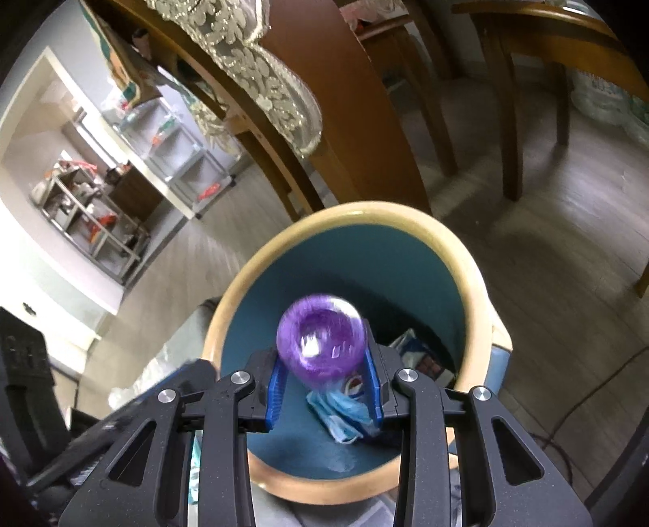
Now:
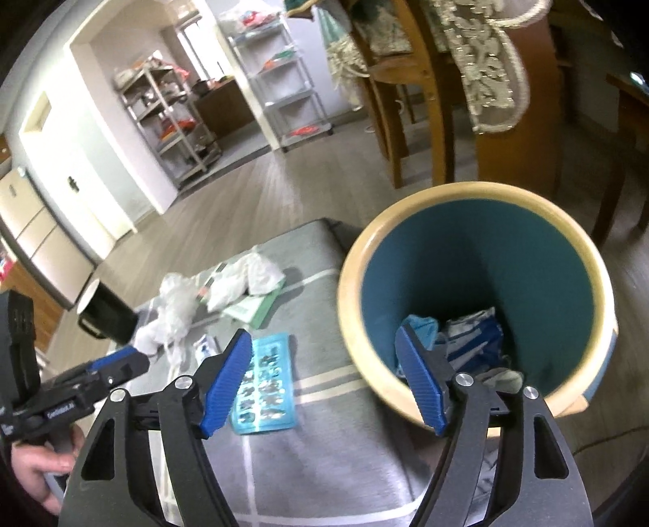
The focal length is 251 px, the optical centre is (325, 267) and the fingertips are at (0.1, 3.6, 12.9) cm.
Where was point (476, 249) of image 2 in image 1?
[346, 278]
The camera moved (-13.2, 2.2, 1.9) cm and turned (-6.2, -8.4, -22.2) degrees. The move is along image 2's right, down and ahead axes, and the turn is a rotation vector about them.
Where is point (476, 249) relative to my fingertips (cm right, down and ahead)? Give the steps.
In image 1: (346, 278)
Lens distortion: too large to triangulate
Depth: about 28.8 cm
Right of the camera: about 20.0 cm
Down from the camera: about -2.5 cm
From the fingertips = (right, down, depth) - fingertips = (20.0, -2.5, 28.8) - (0.1, 3.6, 12.9) = (19.9, -6.1, 15.9) cm
Is that point where the fingertips would close? no
